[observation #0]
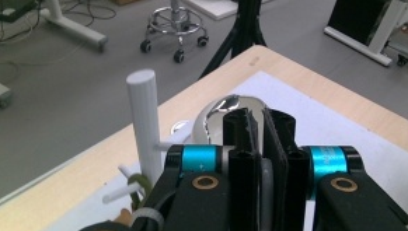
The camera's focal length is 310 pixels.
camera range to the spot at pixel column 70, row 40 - 1.82m.
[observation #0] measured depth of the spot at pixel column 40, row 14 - 1.97m.
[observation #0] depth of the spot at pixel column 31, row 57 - 1.68m.
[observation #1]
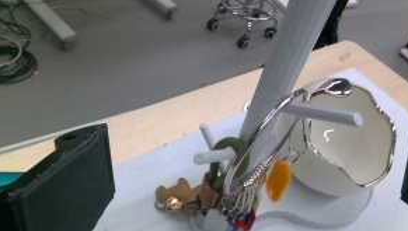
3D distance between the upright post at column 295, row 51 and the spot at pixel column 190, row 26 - 1.63m.
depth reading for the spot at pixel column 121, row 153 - 0.38m.
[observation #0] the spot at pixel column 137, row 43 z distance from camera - 1.84m.
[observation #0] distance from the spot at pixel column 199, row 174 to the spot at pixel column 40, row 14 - 2.24m.
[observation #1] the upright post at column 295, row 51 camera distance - 0.15m.
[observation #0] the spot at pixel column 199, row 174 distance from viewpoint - 0.08m.
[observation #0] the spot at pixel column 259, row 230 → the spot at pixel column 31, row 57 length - 1.87m.
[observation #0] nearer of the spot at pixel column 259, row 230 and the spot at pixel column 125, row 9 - The spot at pixel column 259, row 230.
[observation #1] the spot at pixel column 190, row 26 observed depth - 1.71m.
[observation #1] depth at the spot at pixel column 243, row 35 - 1.64m.
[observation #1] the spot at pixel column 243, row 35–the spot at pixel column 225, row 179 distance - 1.50m.
